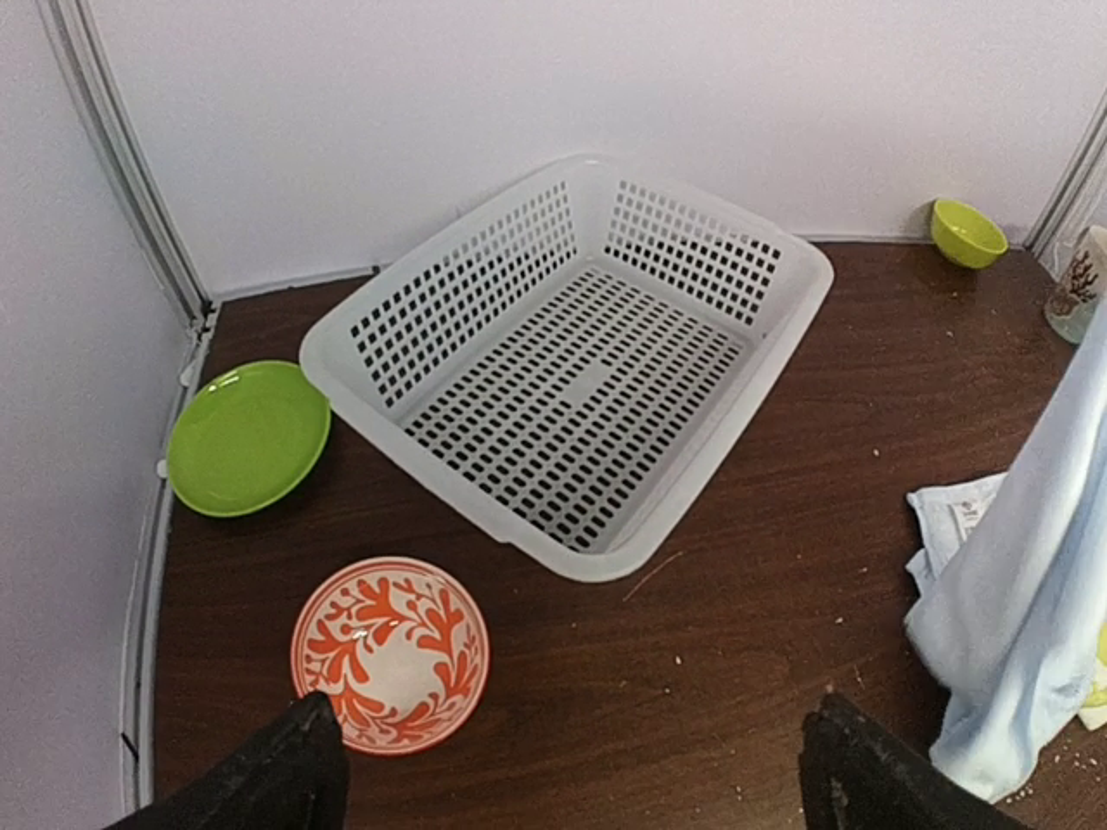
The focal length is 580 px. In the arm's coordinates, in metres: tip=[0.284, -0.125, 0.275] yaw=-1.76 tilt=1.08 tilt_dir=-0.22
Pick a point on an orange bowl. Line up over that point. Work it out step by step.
Orange bowl: pixel (390, 638)
Spot straight below the gripper: (552, 792)
Offset right in the image ≈ -0.104 m
Offset up in the image ≈ 0.089 m
Image right, in the arm's axes = (cos(yaw), sin(yaw)) = (cos(-1.76), sin(-1.76)) = (-0.188, -0.982)
Image up, in the arm's axes = (-sin(yaw), cos(yaw)) = (0.982, -0.188)
Move = offset right × image right + offset up × image up = -0.104 × (-0.188, -0.982) + 0.089 × (0.982, -0.188) = (0.107, 0.085) m
New position = tip + move = (0.284, -0.125) + (0.107, 0.085) = (0.391, -0.040) m
Distance to move = √(0.107² + 0.085²) = 0.137 m
Already lined up (within 0.02 m)? 0.137 ≥ 0.02, so no
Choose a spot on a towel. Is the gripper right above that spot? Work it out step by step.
Towel: pixel (1040, 583)
Spot straight below the gripper: (552, 792)
Offset right in the image ≈ 0.247 m
Offset up in the image ≈ 0.064 m
Image right, in the arm's axes = (cos(yaw), sin(yaw)) = (cos(-1.76), sin(-1.76)) = (-0.188, -0.982)
Image up, in the arm's axes = (-sin(yaw), cos(yaw)) = (0.982, -0.188)
Move = offset right × image right + offset up × image up = 0.247 × (-0.188, -0.982) + 0.064 × (0.982, -0.188) = (0.016, -0.255) m
New position = tip + move = (0.284, -0.125) + (0.016, -0.255) = (0.300, -0.380) m
Distance to move = √(0.016² + (-0.255)²) = 0.256 m
Lined up (within 0.02 m)? 0.256 ≥ 0.02, so no
